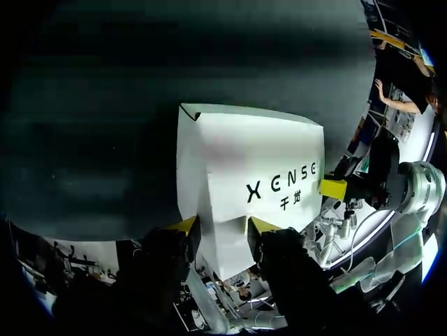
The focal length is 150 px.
**What's the camera's distance to the lid at pixel <244, 168>?
1: 3 centimetres
2: 5 centimetres
3: 10 centimetres**
3

**At what distance from the camera does pixel <141, 58> appear?
1: 8 centimetres
2: 26 centimetres
3: 4 centimetres
4: 14 centimetres**
1

**Pixel <248, 88> — depth?
1: 2 centimetres
2: 3 centimetres
3: 7 centimetres
4: 14 centimetres**
4

**How far away from the viewer does pixel <303, 153> sit?
1: 3 centimetres
2: 14 centimetres
3: 7 centimetres
4: 2 centimetres**
2

**quick q: pixel <329, 181> farther from cam than pixel <341, 149>?
1: No
2: Yes**
1

